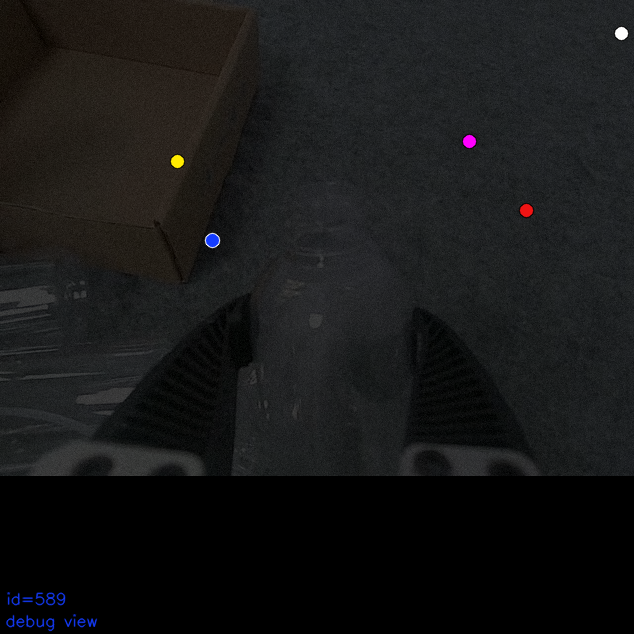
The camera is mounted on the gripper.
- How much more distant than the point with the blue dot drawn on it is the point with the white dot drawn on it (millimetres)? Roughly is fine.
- About 115 mm
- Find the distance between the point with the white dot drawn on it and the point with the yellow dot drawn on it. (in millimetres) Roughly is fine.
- About 356 mm
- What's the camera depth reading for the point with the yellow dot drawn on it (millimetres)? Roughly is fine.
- About 267 mm
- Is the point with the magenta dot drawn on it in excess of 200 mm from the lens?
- Yes
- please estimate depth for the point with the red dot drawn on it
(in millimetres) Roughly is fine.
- About 252 mm
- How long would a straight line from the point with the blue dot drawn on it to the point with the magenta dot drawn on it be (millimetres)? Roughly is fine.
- About 167 mm
